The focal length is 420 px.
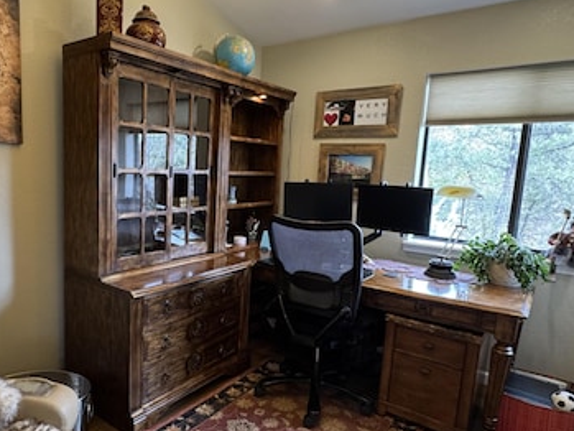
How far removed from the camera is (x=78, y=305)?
2056 mm

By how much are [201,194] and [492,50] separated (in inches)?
76.7

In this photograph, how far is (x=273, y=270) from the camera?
259 cm

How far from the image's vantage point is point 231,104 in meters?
2.71

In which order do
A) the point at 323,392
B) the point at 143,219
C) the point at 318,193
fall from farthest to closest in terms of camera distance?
1. the point at 318,193
2. the point at 323,392
3. the point at 143,219

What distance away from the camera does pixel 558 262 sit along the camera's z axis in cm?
271

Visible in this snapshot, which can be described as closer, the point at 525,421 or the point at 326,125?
the point at 525,421

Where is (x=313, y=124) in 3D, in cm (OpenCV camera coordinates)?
(16, -71, 345)

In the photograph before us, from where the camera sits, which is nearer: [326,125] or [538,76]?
[538,76]

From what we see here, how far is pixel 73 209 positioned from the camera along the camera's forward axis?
6.65 ft

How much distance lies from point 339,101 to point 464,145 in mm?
894

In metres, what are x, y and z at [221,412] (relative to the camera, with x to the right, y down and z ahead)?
(-0.38, 1.08, 2.26)

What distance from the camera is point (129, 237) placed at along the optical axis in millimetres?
2160

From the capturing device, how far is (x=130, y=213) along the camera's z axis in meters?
2.14

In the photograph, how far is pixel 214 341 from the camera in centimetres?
244

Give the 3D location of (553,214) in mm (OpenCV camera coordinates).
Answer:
(1524, 4, 2885)

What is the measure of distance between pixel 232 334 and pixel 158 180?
41.8 inches

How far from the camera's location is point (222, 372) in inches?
100.0

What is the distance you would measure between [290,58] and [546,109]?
1742 millimetres

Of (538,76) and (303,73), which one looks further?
(303,73)

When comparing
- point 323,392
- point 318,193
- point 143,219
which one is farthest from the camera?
point 318,193

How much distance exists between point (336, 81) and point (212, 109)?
1126 mm

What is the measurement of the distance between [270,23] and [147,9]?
1317 millimetres
